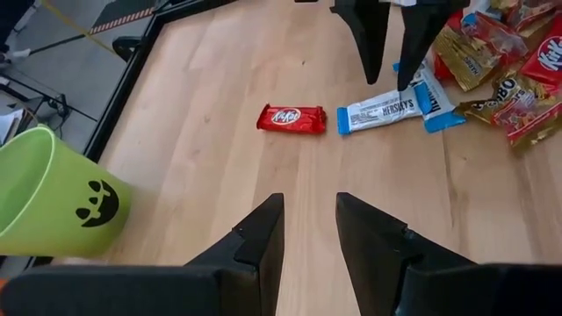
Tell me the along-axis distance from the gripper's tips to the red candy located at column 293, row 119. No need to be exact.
9 in
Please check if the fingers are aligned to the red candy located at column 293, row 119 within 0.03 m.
Yes
